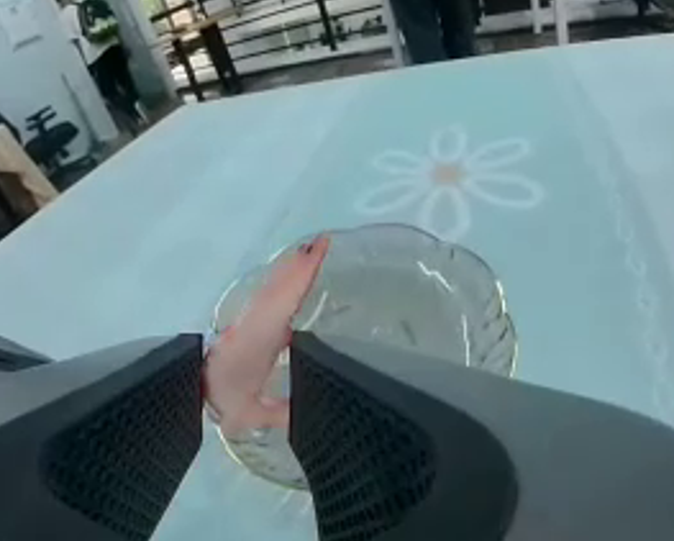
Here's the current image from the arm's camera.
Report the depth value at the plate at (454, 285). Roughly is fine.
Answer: Roughly 22 centimeters.
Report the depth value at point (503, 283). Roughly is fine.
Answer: Roughly 23 centimeters.
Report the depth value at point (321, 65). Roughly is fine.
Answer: Roughly 299 centimeters.
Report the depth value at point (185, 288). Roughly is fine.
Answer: Roughly 30 centimeters.
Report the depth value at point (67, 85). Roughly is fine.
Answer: Roughly 249 centimeters.
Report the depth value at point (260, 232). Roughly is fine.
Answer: Roughly 33 centimeters.
